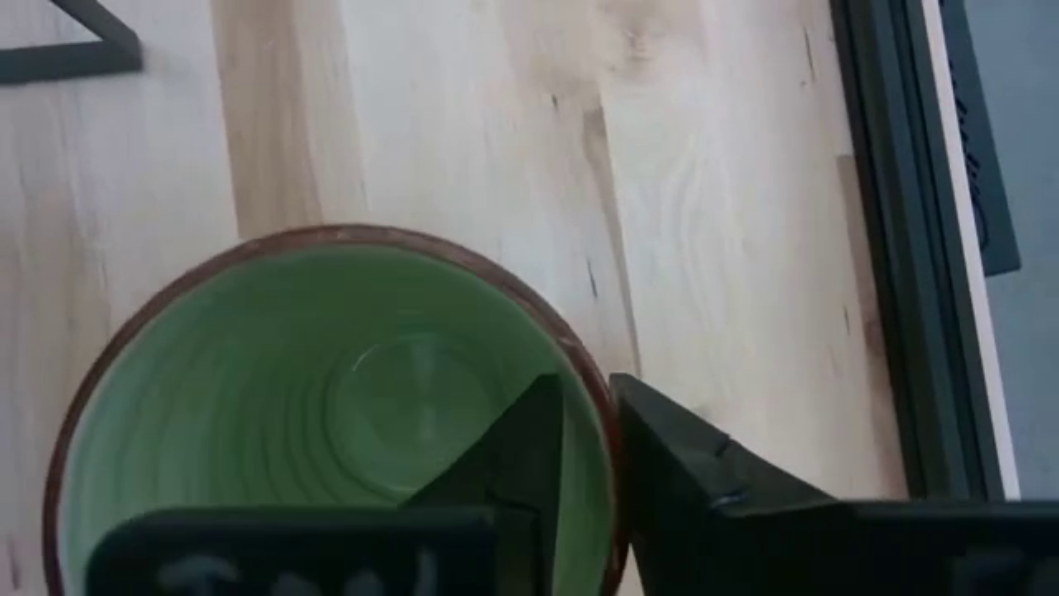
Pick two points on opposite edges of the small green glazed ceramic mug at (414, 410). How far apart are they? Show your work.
Actual span ≈ 9.1 cm
Edges: (70, 409), (613, 411)
Span in the image = √((613 − 70)² + (411 − 409)²) = 543 px
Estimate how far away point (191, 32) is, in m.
0.183
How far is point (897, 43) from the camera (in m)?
0.195
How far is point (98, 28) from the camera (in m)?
0.163
